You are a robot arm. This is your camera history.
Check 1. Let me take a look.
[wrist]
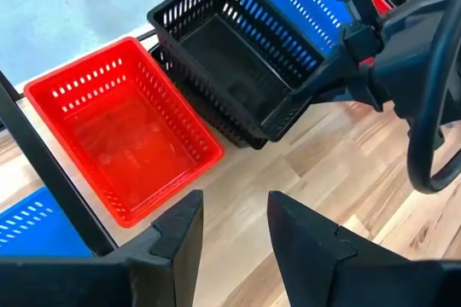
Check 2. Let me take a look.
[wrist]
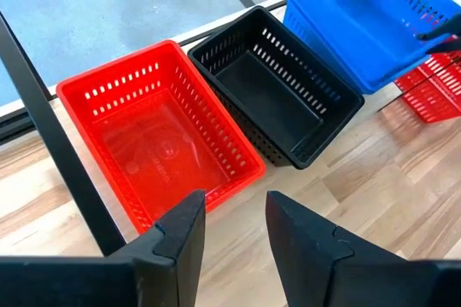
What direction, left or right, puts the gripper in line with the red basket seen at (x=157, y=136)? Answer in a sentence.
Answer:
To center on the red basket seen at (x=157, y=136), the arm must translate left.
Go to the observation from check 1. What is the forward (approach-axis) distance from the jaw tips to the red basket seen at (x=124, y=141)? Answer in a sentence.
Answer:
Depth-wise, along the approach, the red basket seen at (x=124, y=141) lies in front of the fingers by 197 mm.
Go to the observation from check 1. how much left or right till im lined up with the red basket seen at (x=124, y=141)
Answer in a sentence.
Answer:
Laterally, the red basket seen at (x=124, y=141) lies away from the gripper tips by 112 mm to the left.
